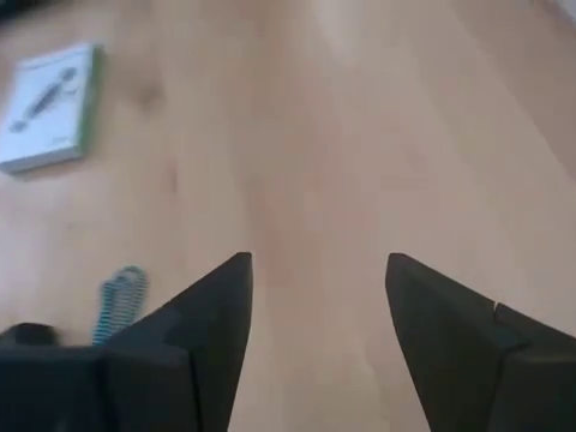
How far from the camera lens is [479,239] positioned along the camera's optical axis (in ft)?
0.732

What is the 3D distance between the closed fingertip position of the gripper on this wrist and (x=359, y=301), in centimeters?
12.5

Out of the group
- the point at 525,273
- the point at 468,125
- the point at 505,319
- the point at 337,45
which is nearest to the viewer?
the point at 505,319

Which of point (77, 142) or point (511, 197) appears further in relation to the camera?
point (77, 142)

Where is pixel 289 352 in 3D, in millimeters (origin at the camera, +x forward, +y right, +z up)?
(225, 1, -78)

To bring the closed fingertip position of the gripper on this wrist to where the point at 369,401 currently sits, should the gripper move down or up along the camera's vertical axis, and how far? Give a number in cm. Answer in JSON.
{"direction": "down", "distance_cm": 8.2}

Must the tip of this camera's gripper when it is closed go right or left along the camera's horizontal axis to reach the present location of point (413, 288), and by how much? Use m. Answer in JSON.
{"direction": "right", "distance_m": 0.020}

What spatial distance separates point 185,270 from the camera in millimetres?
257

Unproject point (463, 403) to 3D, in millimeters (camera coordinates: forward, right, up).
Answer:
(73, 33, -35)

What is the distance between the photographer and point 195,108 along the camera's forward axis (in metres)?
0.312

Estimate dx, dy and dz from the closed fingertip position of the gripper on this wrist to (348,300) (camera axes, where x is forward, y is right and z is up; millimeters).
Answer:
(119, 26, -31)

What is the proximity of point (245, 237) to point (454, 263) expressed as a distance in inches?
5.02

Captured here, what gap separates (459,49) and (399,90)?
0.051 meters

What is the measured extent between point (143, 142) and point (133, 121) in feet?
0.086

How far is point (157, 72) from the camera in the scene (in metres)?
0.341

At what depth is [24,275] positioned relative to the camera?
0.951 ft

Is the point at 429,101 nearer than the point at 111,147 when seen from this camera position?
Yes

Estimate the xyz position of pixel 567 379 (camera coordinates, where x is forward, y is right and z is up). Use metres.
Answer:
(0.049, 0.035, -0.021)

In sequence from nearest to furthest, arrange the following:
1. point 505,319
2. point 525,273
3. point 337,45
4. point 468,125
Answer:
point 505,319, point 525,273, point 468,125, point 337,45

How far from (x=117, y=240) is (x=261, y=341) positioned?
132mm

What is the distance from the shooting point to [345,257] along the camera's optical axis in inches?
9.30

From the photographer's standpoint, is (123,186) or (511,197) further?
(123,186)

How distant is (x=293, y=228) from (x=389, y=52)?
14.9 cm

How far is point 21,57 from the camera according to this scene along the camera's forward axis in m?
0.407

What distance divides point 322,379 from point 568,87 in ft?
0.760

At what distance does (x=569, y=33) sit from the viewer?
0.829 ft

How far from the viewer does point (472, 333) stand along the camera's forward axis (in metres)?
0.069
